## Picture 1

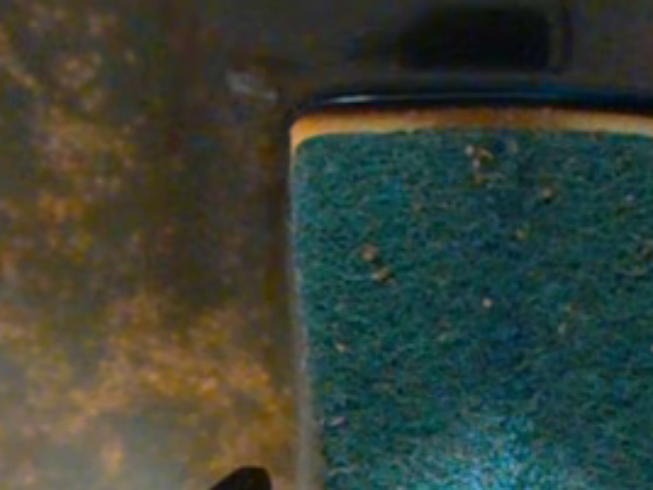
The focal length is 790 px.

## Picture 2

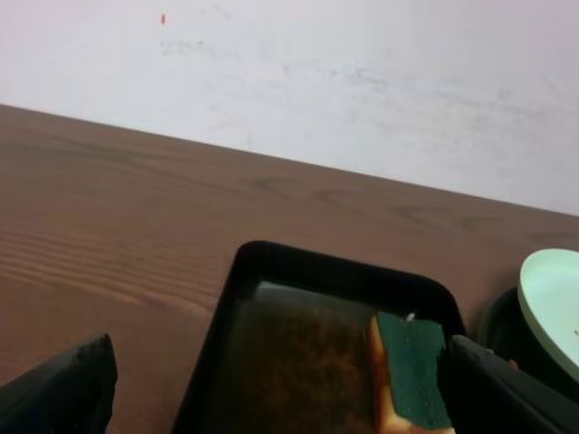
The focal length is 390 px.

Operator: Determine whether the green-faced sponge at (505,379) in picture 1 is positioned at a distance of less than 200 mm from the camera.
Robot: yes
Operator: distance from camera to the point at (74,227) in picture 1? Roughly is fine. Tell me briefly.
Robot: It's 124 mm away.
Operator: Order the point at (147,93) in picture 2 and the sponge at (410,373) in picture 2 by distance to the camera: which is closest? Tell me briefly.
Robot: the sponge at (410,373) in picture 2
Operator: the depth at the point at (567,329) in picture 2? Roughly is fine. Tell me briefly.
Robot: Around 362 mm.
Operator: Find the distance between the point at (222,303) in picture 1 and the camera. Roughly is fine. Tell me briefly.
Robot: Around 124 mm.
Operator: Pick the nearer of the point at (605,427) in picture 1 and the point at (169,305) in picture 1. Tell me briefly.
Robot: The point at (605,427) in picture 1 is nearer.
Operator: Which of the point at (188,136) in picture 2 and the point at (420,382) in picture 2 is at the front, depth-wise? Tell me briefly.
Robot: The point at (420,382) in picture 2.
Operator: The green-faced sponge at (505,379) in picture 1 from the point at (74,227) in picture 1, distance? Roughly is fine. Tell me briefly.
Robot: The distance is about 69 mm.
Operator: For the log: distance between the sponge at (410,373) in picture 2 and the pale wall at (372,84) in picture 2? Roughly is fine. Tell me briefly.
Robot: About 379 mm, straight-line.
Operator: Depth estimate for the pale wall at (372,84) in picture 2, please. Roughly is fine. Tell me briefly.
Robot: 521 mm, roughly.
